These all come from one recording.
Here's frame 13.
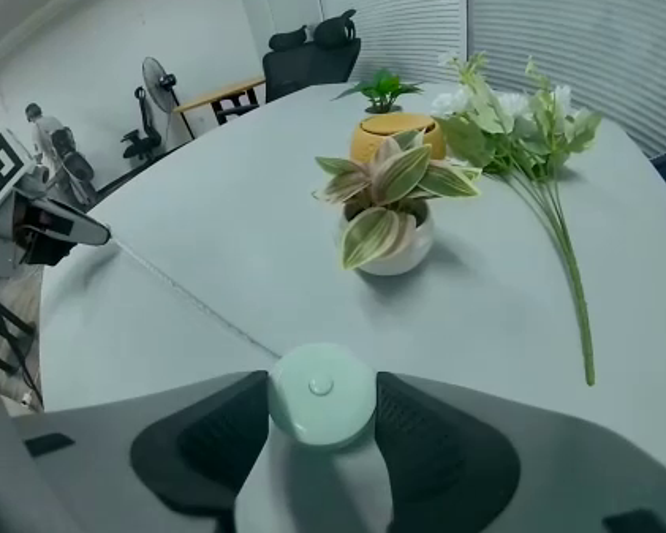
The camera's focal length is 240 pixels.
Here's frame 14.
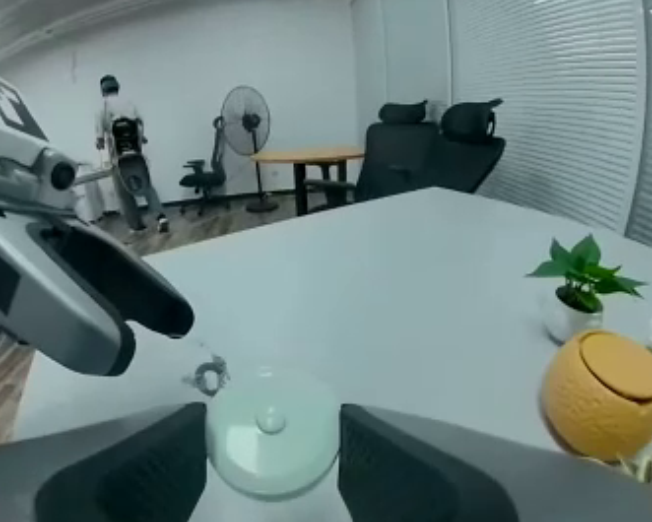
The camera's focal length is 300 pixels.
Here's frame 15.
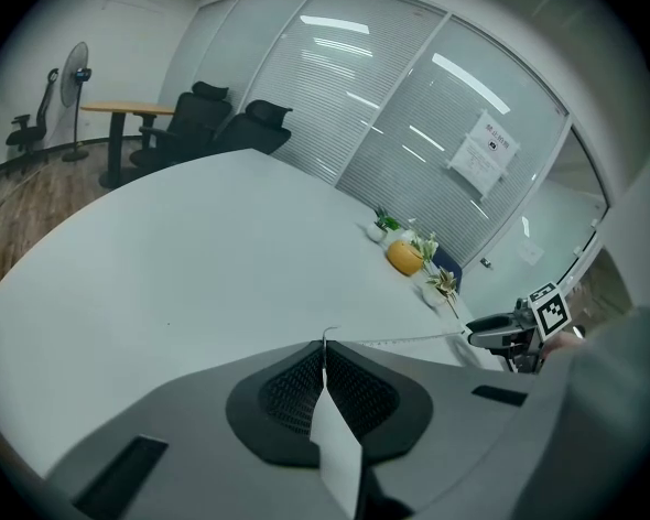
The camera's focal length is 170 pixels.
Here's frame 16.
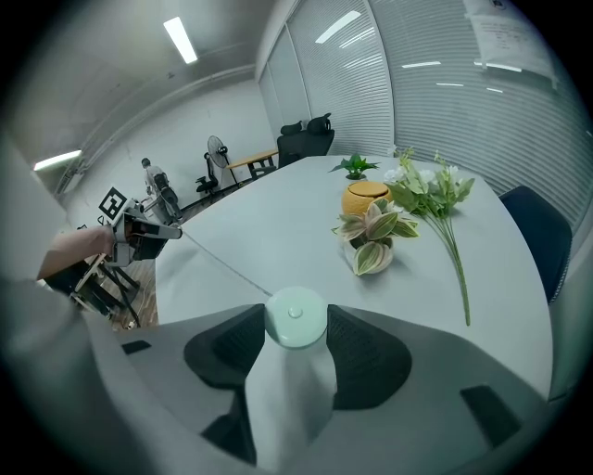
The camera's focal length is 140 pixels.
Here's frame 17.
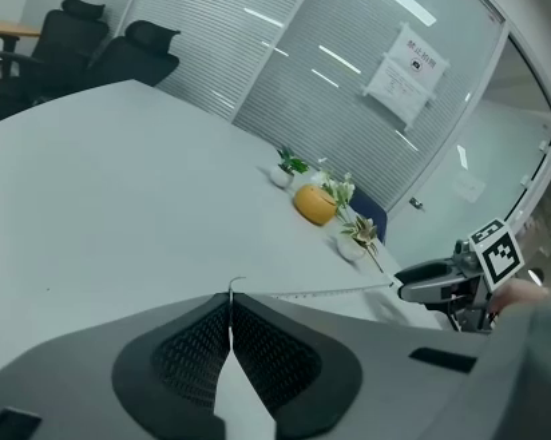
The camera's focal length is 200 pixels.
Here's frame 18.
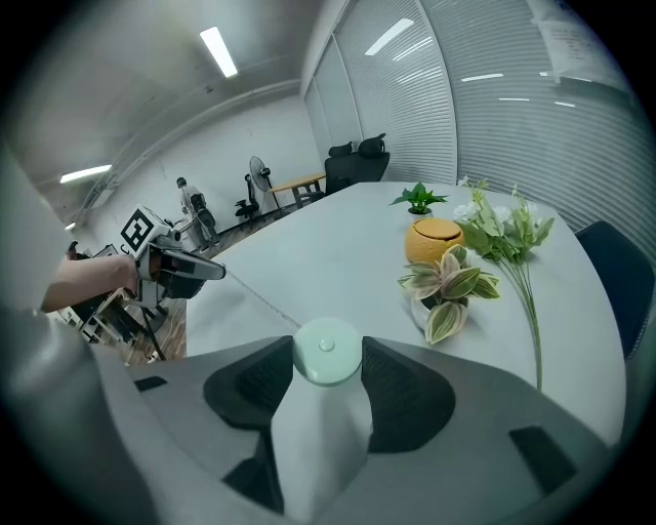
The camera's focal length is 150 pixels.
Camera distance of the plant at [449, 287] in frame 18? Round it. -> 12 cm
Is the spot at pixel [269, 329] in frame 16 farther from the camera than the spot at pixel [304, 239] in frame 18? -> No
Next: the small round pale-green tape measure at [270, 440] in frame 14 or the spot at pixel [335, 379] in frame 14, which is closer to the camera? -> The small round pale-green tape measure at [270, 440] in frame 14
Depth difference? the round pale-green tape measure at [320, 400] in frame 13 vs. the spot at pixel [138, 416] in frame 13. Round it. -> 6 cm
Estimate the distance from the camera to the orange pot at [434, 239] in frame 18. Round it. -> 20 cm
